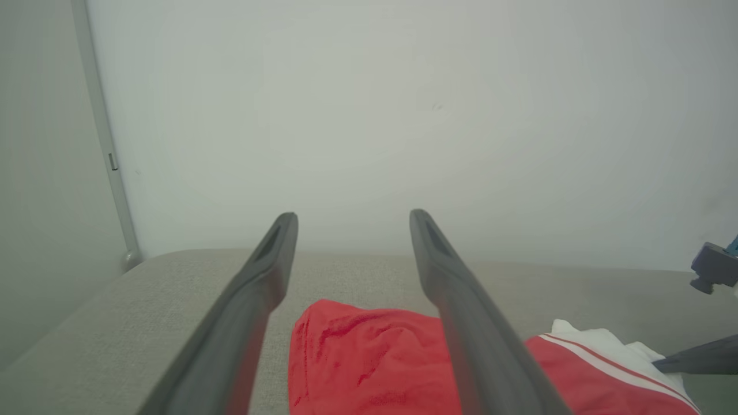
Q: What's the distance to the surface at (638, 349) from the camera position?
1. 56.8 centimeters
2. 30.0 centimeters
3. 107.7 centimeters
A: 2
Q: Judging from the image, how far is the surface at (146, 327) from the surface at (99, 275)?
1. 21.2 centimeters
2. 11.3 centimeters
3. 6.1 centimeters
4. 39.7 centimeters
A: 4
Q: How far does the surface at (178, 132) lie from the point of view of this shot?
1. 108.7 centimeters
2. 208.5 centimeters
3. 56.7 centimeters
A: 3
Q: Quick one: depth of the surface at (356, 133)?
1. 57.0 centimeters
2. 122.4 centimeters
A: 1
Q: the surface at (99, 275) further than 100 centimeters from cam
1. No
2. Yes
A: 1
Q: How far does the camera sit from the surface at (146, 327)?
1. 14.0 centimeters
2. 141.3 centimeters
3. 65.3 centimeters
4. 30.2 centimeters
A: 4
